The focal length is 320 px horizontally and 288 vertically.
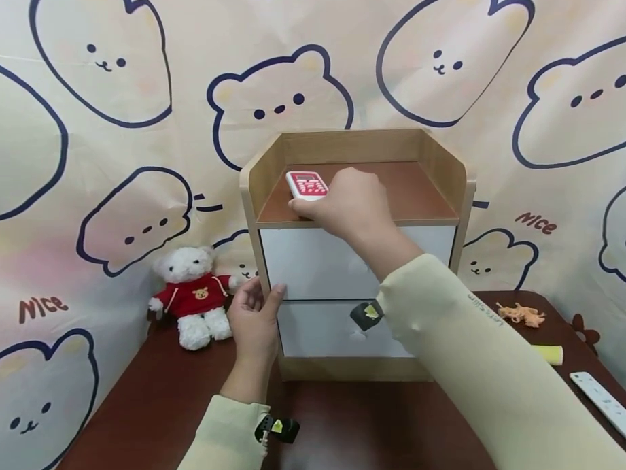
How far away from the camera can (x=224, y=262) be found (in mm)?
852

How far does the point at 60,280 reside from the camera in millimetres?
549

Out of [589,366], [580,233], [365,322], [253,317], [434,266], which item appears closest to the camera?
[434,266]

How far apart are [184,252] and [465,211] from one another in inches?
24.83

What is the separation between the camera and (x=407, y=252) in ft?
1.08

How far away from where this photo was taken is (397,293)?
30.4cm

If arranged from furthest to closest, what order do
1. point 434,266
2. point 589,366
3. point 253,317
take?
1. point 589,366
2. point 253,317
3. point 434,266

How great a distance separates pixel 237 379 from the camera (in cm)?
44.8

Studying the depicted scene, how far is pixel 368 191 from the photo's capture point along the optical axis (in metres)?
0.37

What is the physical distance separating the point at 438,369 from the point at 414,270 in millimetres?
104

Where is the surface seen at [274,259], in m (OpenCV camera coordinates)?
(-0.056, 0.041, 0.486)

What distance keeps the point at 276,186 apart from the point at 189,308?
0.41 metres

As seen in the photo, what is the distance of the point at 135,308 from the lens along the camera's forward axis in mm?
741

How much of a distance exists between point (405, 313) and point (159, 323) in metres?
0.71

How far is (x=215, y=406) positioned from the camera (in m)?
0.42

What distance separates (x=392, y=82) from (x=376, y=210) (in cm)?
39.2

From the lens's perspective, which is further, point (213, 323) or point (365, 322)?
point (213, 323)

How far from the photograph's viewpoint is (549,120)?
0.59 meters

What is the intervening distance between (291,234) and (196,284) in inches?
17.35

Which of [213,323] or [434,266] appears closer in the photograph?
[434,266]

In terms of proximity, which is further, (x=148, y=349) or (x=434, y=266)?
(x=148, y=349)

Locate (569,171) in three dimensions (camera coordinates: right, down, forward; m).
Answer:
(0.534, -0.147, 0.644)

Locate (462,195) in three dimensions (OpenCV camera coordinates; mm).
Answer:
(197, -58, 416)
